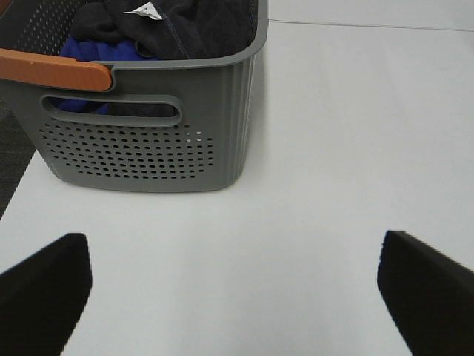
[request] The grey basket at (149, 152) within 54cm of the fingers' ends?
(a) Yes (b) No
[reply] a
